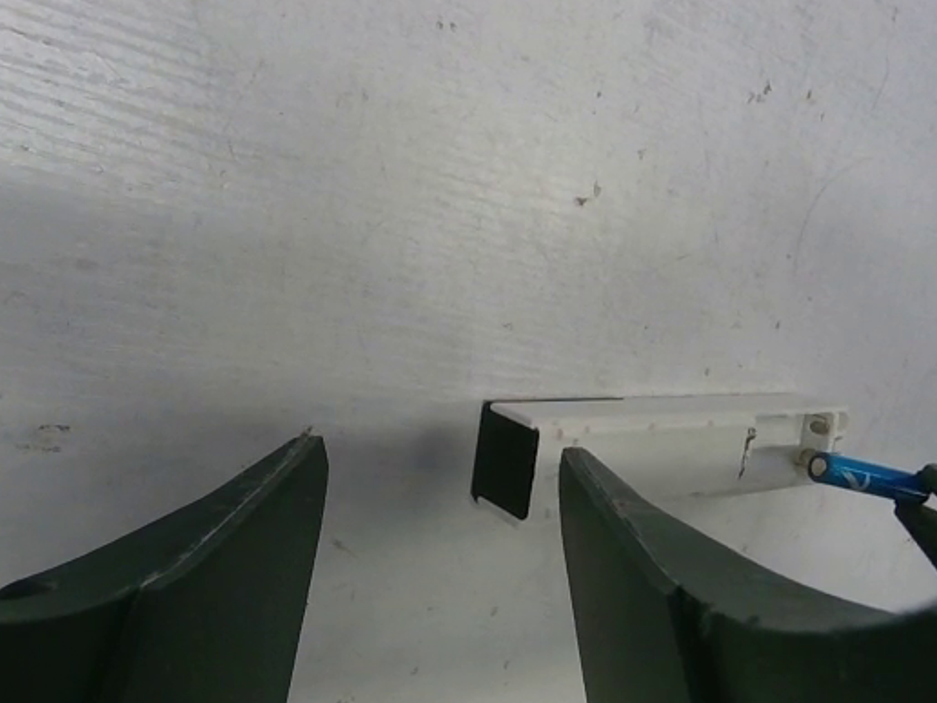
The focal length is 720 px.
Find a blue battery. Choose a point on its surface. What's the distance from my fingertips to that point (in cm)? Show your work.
Where the fingertips would meet: at (439, 459), depth ≈ 14.9 cm
Blue battery: at (832, 469), depth ≈ 22.1 cm
Ahead = object depth − fingertip depth = 22.1 − 14.9 = 7.2 cm
Right of the fingertips ≈ 12.0 cm
Down from the fingertips ≈ 1.2 cm
Distance = √(ahead² + right² + down²) = √(7.2² + 12.0² + 1.2²) = 14.0 cm
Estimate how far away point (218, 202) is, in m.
0.145
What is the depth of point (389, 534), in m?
0.186
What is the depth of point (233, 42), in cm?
13.9
